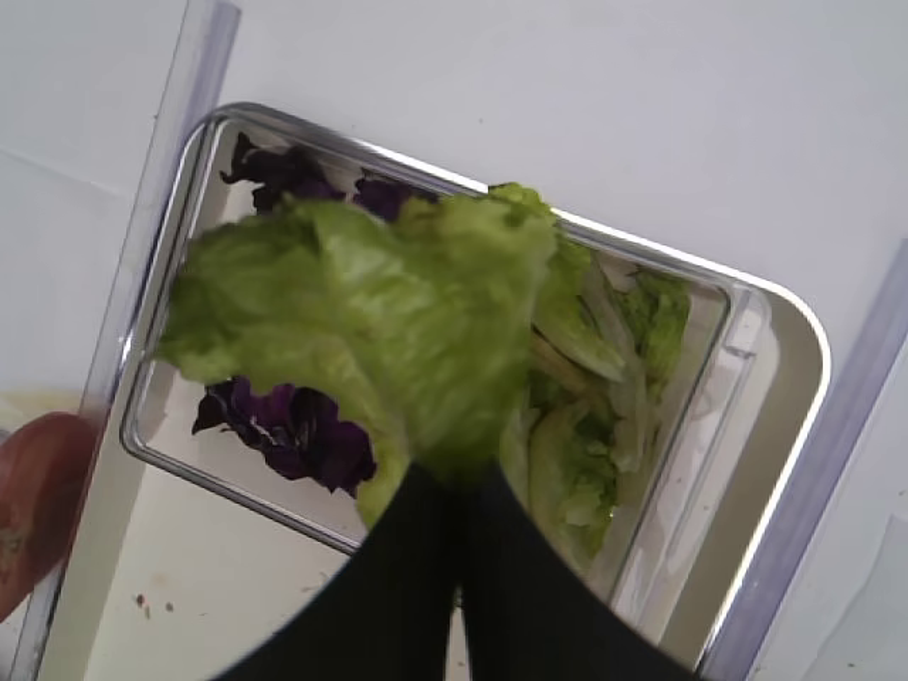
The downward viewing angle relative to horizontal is 75 degrees.
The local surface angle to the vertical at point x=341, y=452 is 79 degrees.
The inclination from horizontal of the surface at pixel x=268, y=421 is 33 degrees.
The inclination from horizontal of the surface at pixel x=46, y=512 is 88 degrees.
